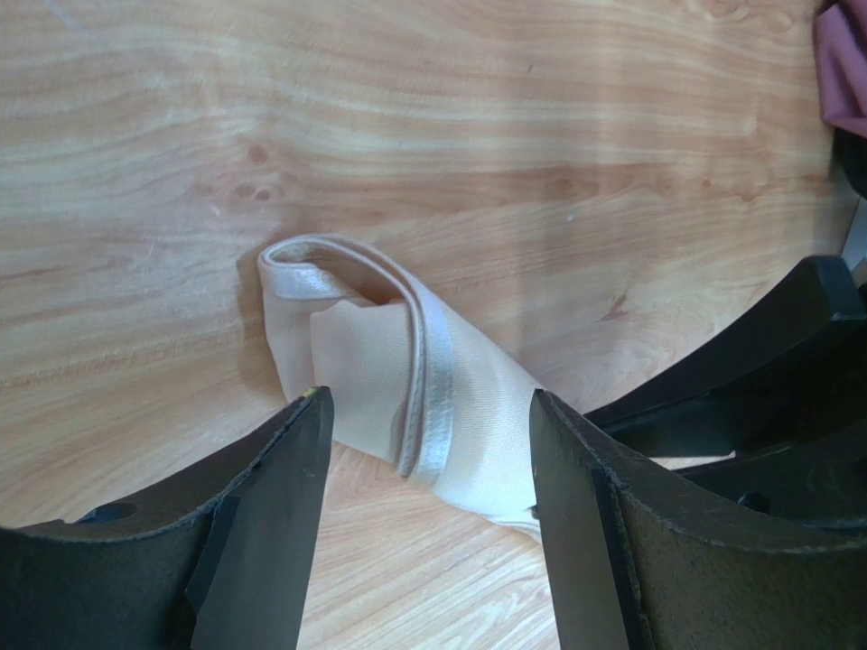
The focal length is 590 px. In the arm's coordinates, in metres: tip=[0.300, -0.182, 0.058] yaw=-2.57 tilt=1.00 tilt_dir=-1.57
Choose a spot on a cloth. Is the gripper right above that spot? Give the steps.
Cloth: at (367, 337)
Where the gripper would land: (414, 400)
Gap right in the image ≈ -0.007 m
Gap up in the image ≈ 0.017 m
Image right, in the arm's axes = (cos(yaw), sin(yaw)) = (cos(-2.57), sin(-2.57)) = (-0.841, -0.541)
Image up, in the arm's axes = (-sin(yaw), cos(yaw)) = (0.541, -0.841)
Move = gap right × image right + gap up × image up = -0.007 × (-0.841, -0.541) + 0.017 × (0.541, -0.841) = (0.015, -0.011) m
New position = tip + move = (0.300, -0.182) + (0.015, -0.011) = (0.315, -0.193) m
Distance to move = √(0.015² + (-0.011)²) = 0.019 m
Lined up (within 0.02 m)? 0.019 < 0.02, so yes
